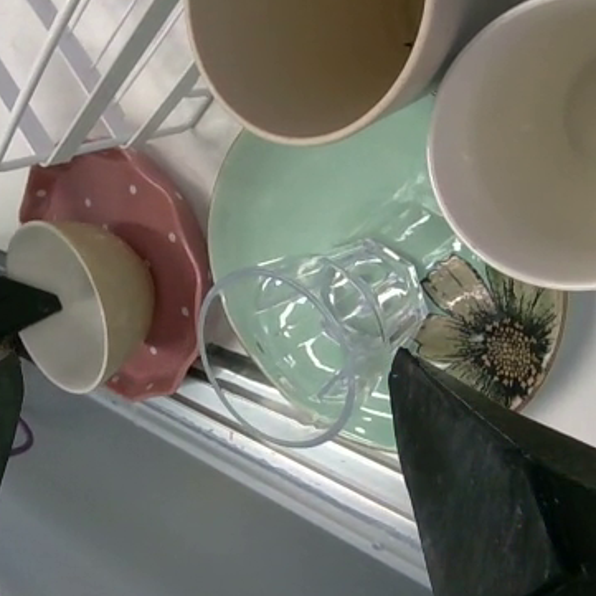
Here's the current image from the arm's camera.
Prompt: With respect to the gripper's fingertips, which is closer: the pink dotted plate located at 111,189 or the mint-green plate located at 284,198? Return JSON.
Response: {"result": "mint-green plate"}

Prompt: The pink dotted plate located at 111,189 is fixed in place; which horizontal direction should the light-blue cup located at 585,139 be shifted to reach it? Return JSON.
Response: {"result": "left"}

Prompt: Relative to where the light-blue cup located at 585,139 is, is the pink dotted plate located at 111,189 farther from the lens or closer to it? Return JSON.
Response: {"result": "farther"}

